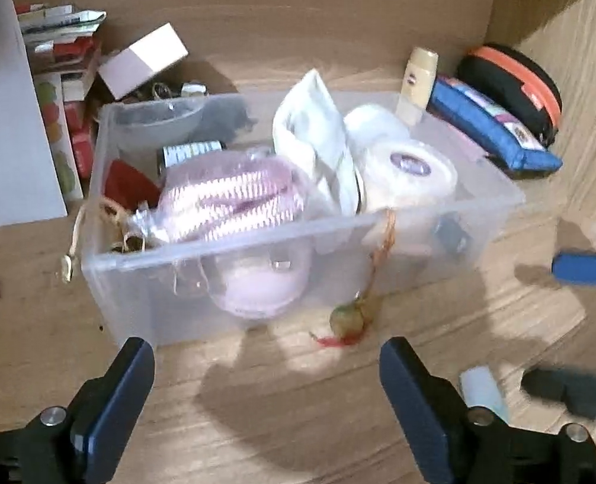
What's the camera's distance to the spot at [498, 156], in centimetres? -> 34.9 cm.
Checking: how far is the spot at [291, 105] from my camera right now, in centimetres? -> 20.4 cm.
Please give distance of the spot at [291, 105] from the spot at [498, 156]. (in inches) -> 10.5 in.
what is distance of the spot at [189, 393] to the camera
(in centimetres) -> 16.7 cm.
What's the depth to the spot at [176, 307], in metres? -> 0.161 m.
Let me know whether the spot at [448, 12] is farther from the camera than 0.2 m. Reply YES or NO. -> YES.
